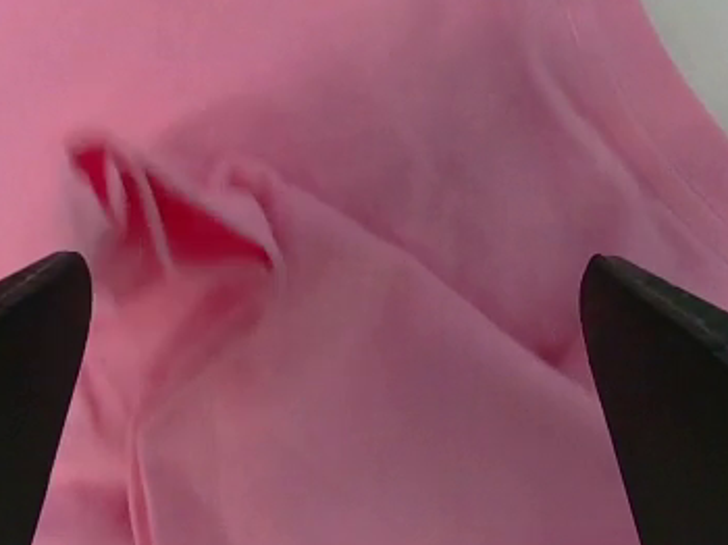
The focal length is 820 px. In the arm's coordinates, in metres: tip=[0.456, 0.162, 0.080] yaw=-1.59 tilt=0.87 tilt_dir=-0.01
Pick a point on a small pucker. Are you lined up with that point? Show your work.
Small pucker: pixel (173, 206)
Going straight down, the gripper lands at: (324, 228)
Offset right in the picture ≈ -0.038 m
Offset up in the picture ≈ 0.005 m
Picture right, in the arm's axes = (cos(yaw), sin(yaw)) = (cos(-1.59), sin(-1.59)) = (-0.019, -1.000)
Picture up, in the arm's axes = (-sin(yaw), cos(yaw)) = (1.000, -0.019)
Move = offset right × picture right + offset up × picture up = -0.038 × (-0.019, -1.000) + 0.005 × (1.000, -0.019) = (0.006, 0.038) m
New position = tip + move = (0.456, 0.162) + (0.006, 0.038) = (0.462, 0.200) m
Length of the move = √(0.006² + 0.038²) = 0.038 m
Lined up (within 0.02 m)? 0.038 ≥ 0.02, so no
